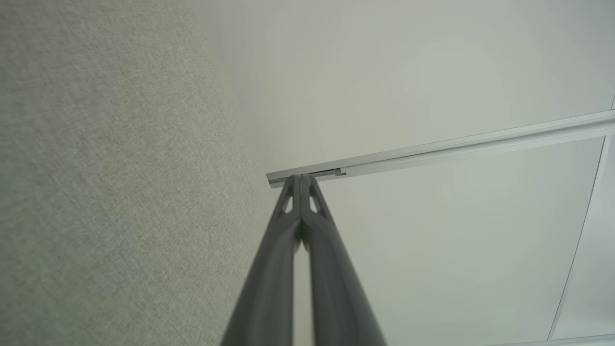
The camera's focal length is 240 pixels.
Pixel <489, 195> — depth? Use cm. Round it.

76 cm

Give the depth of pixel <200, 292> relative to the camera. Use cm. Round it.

21 cm

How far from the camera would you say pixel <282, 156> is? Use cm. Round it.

76 cm

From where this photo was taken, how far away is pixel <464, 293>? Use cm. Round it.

97 cm

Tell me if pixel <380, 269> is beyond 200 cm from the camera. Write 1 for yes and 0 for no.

0

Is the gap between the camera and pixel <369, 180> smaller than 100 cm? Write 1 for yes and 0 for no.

1

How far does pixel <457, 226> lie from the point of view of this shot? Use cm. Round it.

83 cm

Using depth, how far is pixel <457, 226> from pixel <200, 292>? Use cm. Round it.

89 cm

